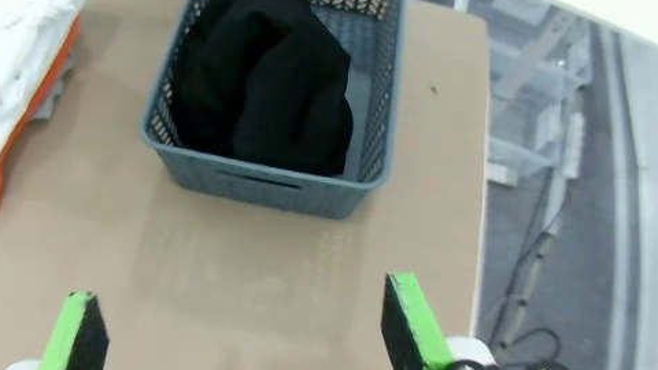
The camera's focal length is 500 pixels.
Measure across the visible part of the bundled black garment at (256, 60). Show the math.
True size ≈ 16.3 cm
Edges: (181, 45), (346, 80)
Size in the image = √((346 − 181)² + (80 − 45)²) = 169 px
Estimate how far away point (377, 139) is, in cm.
47.9
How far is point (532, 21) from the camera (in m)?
1.708
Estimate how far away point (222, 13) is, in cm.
45.1
